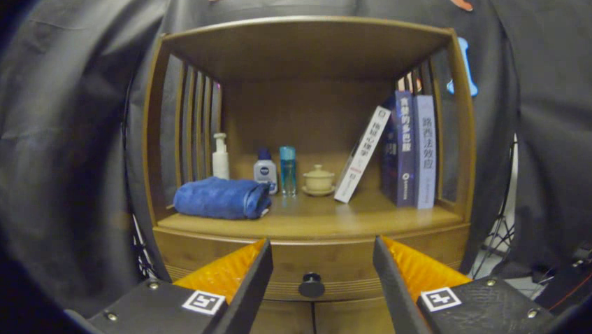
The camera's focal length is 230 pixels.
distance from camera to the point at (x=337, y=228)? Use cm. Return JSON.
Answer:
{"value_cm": 34.5}
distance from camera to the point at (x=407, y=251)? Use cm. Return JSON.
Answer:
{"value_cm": 11.6}
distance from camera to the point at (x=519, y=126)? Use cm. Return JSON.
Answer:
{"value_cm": 69.0}
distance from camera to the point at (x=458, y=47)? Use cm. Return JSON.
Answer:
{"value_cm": 28.7}
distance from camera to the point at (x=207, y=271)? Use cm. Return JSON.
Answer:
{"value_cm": 10.1}
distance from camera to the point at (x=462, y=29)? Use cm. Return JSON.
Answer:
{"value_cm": 65.9}
